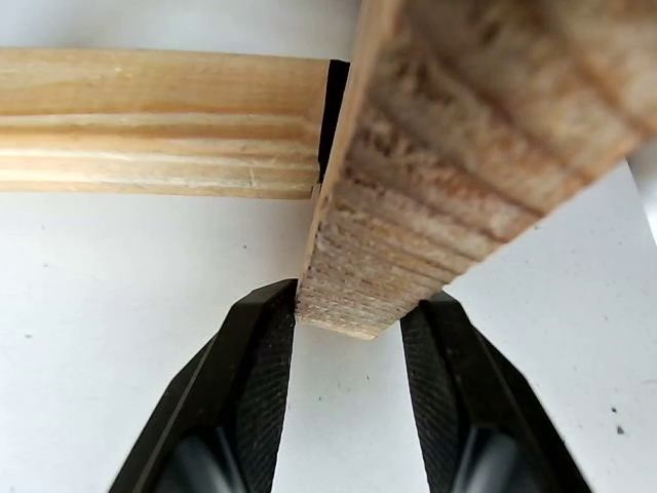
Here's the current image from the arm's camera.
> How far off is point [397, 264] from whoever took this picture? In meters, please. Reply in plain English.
From where the picture was taken, point [397, 264] is about 0.062 meters away.
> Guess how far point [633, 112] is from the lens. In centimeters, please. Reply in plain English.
In this image, the depth of point [633, 112] is roughly 3.2 centimeters.
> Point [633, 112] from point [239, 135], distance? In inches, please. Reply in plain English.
The distance from point [633, 112] to point [239, 135] is 4.0 inches.
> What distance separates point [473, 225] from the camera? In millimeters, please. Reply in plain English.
The estimated depth of point [473, 225] from the camera is 51 millimeters.
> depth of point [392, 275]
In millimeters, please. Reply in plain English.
Along the camera's viewing axis, point [392, 275] is 66 millimeters out.
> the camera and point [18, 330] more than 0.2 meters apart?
no
